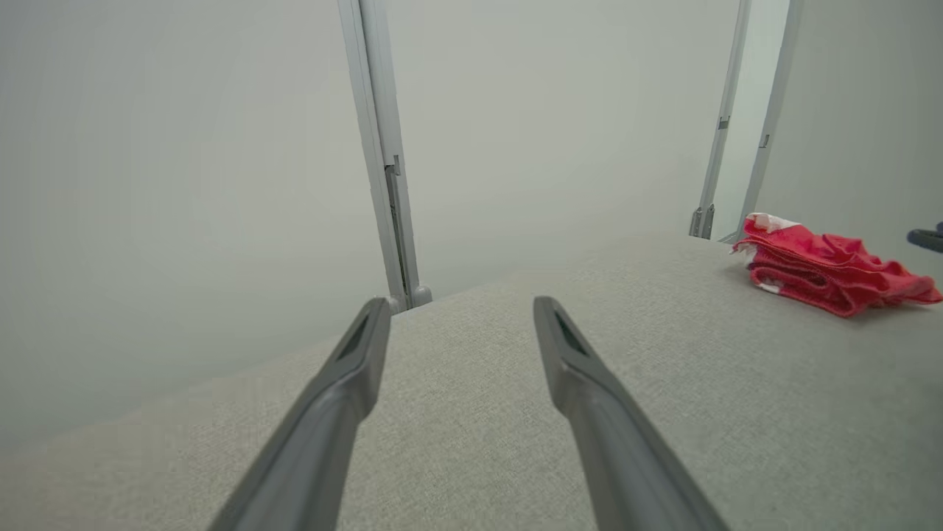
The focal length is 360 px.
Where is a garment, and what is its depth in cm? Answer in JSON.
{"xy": [825, 273], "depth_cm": 34.0}
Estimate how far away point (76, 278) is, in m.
0.449
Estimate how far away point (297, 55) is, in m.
0.493
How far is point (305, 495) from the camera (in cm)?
5.4
